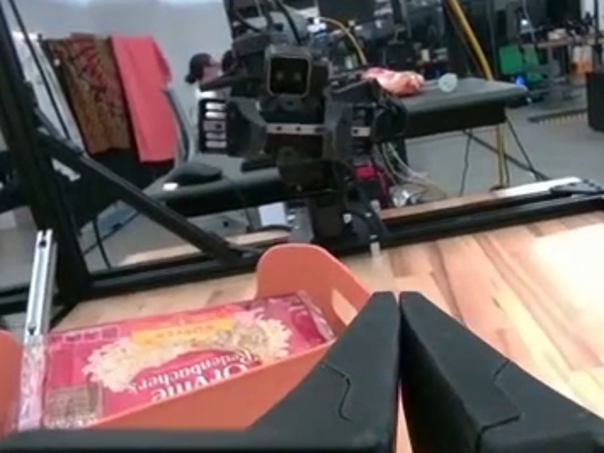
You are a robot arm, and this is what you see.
The depth of pixel (514, 366) is 3 inches.
From the lens, pixel (133, 114) is about 168 inches away.
Looking through the camera, pixel (565, 121) is about 206 inches away.
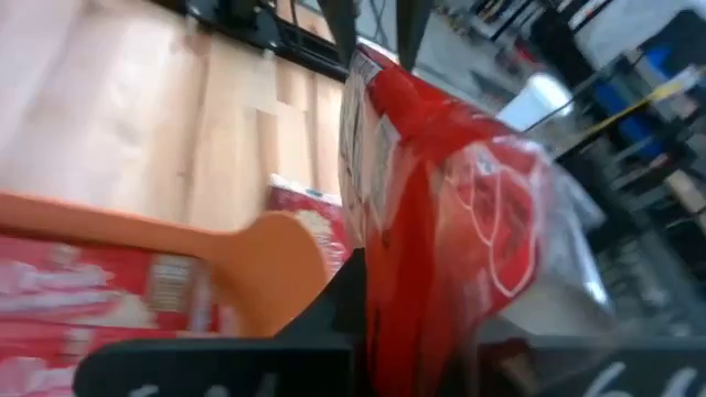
The depth of pixel (288, 207) is 16 inches.
From the lens, pixel (97, 62) is about 14 inches away.
Looking through the camera, pixel (78, 139) is about 12 inches away.
